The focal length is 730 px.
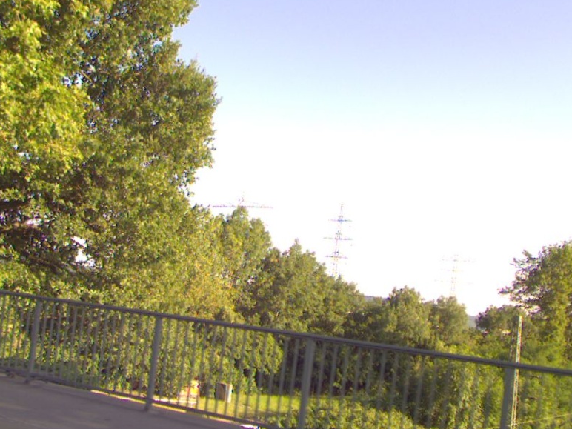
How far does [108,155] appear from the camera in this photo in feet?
76.5

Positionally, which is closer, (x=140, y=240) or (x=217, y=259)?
(x=140, y=240)

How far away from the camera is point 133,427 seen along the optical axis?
7.74m

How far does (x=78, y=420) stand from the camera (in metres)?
7.82

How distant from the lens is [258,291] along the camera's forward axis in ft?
200

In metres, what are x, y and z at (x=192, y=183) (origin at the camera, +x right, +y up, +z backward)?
(-3.88, 1.22, -30.21)

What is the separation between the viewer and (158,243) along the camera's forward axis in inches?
989

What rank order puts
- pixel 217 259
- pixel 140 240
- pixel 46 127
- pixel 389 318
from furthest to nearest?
pixel 389 318 → pixel 217 259 → pixel 140 240 → pixel 46 127

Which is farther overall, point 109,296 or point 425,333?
point 425,333

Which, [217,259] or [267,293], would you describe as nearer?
[217,259]

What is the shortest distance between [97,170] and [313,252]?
46.0 metres

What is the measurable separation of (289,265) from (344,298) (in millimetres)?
8725

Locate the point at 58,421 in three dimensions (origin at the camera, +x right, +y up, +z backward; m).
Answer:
(-2.46, -2.15, -7.54)

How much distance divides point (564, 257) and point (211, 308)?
83.6 ft

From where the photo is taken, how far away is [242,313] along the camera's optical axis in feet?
208

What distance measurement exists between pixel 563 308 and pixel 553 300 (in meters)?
1.75

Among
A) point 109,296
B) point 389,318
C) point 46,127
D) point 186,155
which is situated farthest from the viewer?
point 389,318

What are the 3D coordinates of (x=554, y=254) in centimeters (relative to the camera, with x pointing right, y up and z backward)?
(1909, -290, -5444)

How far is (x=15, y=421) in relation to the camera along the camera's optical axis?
24.1 ft

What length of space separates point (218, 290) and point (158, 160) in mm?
25895

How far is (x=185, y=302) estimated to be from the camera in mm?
50101

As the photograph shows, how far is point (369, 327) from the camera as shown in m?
67.6

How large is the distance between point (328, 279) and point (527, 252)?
1686 centimetres
